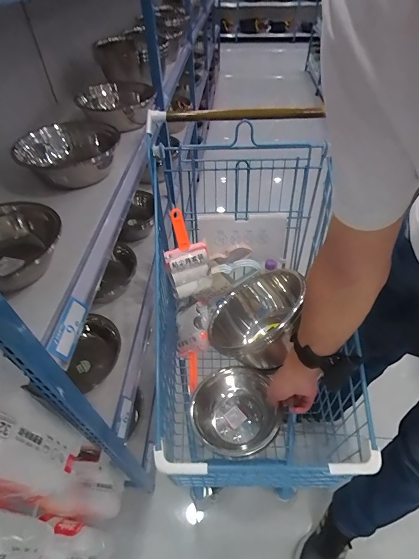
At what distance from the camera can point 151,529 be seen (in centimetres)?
92.0

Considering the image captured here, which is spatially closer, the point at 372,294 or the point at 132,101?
the point at 372,294

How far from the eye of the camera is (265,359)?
0.716 metres

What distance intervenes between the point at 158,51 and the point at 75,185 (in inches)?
22.97

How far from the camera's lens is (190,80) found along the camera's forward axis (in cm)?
178.3

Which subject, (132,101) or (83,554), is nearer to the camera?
(83,554)

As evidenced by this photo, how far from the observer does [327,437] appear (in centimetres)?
69.9

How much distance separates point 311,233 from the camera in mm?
907

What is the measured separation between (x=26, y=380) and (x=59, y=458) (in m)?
0.155

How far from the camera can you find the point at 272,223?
88.0 cm

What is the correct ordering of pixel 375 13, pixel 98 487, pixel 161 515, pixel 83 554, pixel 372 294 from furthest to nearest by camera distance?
pixel 161 515 > pixel 98 487 > pixel 83 554 > pixel 372 294 > pixel 375 13

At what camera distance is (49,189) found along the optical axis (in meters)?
0.721

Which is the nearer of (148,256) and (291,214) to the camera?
(291,214)

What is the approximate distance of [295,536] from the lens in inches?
35.75

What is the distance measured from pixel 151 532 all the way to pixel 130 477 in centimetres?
17.2

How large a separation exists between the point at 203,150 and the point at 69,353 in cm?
57.4

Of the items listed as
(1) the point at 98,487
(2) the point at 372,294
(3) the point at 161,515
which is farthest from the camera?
(3) the point at 161,515

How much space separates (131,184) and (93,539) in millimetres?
750

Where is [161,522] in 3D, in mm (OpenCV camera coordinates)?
(-143, 731, 938)

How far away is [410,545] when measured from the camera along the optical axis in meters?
0.914

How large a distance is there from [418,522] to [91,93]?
5.208ft

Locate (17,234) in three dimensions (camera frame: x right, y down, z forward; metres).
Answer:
(-0.336, -0.079, 0.546)

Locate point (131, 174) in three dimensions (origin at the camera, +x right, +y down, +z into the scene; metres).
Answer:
(-0.190, -0.257, 0.762)
